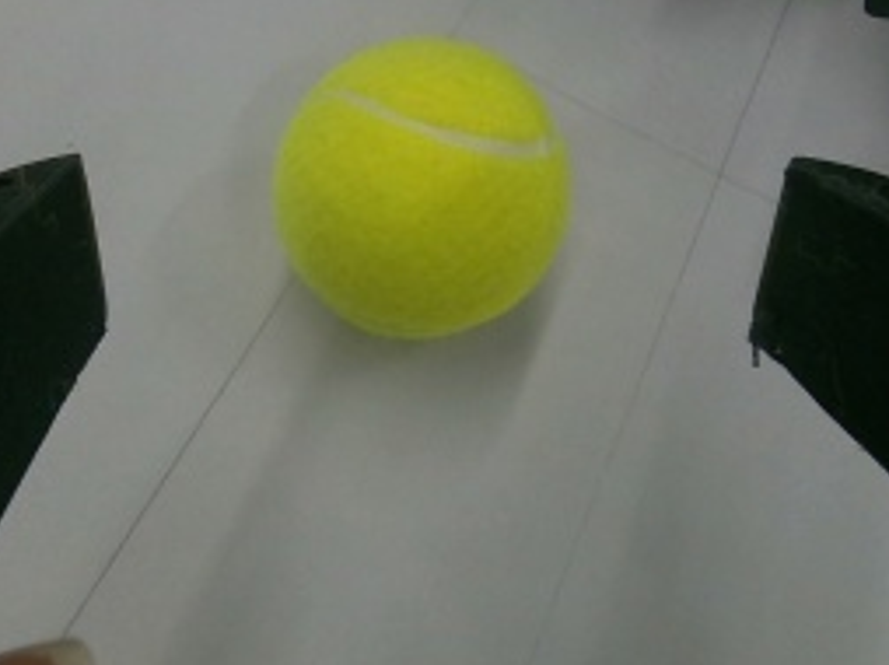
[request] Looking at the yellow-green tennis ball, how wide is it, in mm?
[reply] 62
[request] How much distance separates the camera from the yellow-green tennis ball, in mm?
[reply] 144
